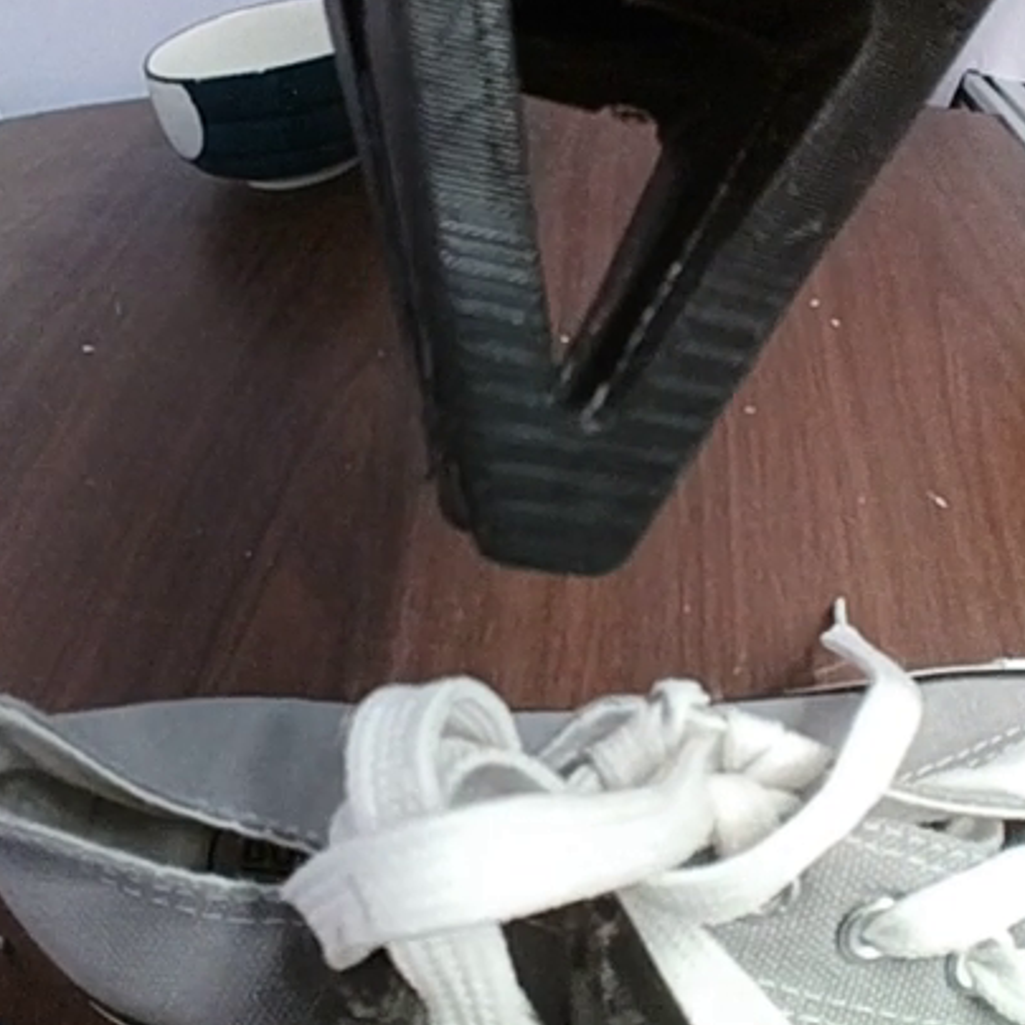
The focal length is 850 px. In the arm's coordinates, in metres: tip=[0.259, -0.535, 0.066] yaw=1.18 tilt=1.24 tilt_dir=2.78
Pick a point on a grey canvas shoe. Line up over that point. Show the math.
Grey canvas shoe: pixel (1008, 861)
Where the gripper would land: (499, 921)
Error right in the image ~ 0.068 m
Error up in the image ~ 0.001 m
Image right, in the arm's axes = (cos(yaw), sin(yaw)) = (cos(1.18), sin(1.18)) = (0.381, 0.925)
Image up, in the arm's axes = (-sin(yaw), cos(yaw)) = (-0.925, 0.381)
Move = error right * image right + error up * image up = 0.068 * (0.381, 0.925) + 0.001 * (-0.925, 0.381) = (0.025, 0.063) m
New position = tip + move = (0.259, -0.535) + (0.025, 0.063) = (0.284, -0.472) m
Distance to move = sqrt(0.025**2 + 0.063**2) = 0.068 m
Lined up to begin with (within 0.02 m)? 0.068 >= 0.02, so no
